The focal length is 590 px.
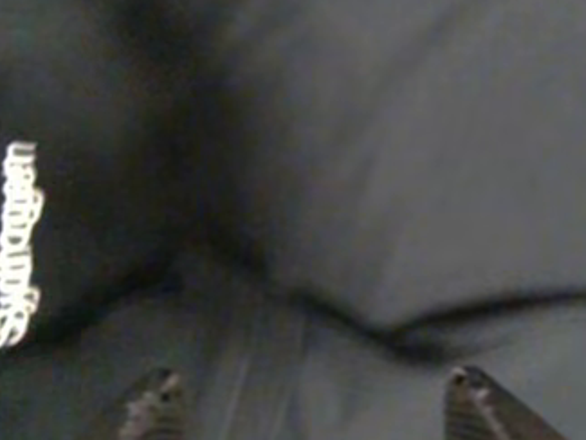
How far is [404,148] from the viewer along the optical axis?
0.807ft

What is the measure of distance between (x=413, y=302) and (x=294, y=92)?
9.7cm

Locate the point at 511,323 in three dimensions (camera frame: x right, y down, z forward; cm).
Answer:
(9.0, 4.3, 24.0)

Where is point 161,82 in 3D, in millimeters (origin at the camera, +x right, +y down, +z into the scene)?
(-50, -53, 224)

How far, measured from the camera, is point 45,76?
0.698ft

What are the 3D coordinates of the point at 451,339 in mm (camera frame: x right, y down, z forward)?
(63, 47, 231)

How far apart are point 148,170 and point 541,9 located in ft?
0.696

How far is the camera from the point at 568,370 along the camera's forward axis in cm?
24.2

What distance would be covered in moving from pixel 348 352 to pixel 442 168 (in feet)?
0.290

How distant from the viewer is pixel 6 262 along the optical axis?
195 millimetres

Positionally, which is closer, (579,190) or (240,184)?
(240,184)

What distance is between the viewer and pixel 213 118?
22.6 centimetres

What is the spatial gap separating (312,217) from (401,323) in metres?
0.053

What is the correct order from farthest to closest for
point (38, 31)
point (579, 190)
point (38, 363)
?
point (579, 190) > point (38, 31) > point (38, 363)

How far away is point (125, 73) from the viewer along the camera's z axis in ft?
0.726

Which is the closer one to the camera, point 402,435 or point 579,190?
point 402,435

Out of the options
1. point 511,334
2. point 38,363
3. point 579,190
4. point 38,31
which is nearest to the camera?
point 38,363

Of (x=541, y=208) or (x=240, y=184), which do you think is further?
(x=541, y=208)

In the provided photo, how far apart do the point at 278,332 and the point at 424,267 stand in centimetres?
6.6

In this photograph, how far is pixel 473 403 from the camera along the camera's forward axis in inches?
3.21

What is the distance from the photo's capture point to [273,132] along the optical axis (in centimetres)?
23.2

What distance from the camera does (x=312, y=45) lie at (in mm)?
246

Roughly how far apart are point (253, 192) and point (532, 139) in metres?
0.136
